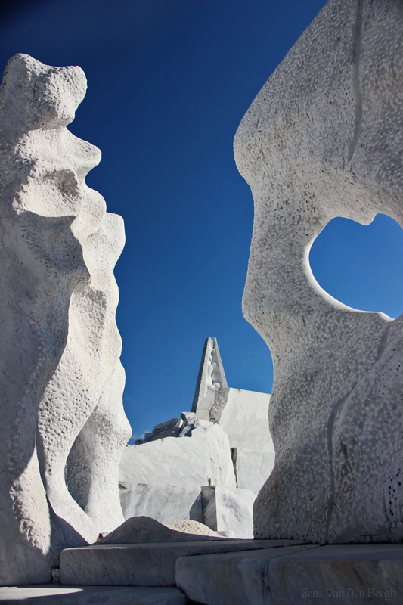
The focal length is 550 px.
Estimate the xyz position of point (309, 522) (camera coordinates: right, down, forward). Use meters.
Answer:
(0.44, 0.89, 2.21)

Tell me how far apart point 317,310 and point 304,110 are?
3.74 ft

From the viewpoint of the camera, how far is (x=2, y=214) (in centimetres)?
284

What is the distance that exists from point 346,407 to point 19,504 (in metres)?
1.47

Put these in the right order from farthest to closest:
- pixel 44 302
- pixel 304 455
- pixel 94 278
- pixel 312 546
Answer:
pixel 94 278 → pixel 44 302 → pixel 304 455 → pixel 312 546

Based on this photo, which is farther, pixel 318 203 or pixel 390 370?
pixel 318 203

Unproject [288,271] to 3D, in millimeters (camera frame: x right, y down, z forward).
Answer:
(454, -164, 2863)

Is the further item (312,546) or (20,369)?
(20,369)

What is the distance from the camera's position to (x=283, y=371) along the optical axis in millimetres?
2760

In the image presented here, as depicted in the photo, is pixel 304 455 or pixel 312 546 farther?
pixel 304 455

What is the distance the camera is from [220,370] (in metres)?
13.3

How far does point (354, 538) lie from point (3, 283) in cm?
199

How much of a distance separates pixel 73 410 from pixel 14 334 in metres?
0.68

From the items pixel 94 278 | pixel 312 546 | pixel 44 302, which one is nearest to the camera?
pixel 312 546

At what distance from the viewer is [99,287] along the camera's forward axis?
3.76 metres

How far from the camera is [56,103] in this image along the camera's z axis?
3.08m

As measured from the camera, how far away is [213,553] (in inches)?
69.2

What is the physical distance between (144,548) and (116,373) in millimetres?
2374

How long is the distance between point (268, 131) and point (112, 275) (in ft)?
5.40

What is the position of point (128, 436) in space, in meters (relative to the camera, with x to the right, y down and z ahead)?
(-0.54, 1.00, 4.08)

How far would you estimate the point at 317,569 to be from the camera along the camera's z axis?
116cm

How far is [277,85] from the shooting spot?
320cm

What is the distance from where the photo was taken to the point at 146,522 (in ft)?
7.99
